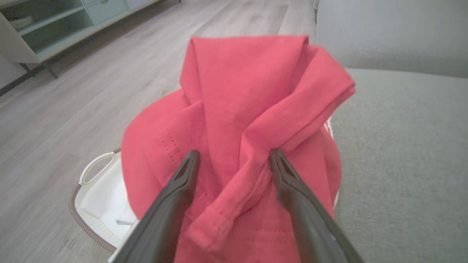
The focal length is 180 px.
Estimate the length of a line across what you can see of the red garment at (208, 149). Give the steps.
Actual size ≈ 16.1 cm
Endpoints: (121, 149), (337, 149)
Apparent size = 337 − 121 = 216 px
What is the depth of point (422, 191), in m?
0.149
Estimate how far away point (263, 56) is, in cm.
10.7
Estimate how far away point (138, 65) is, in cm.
123.4
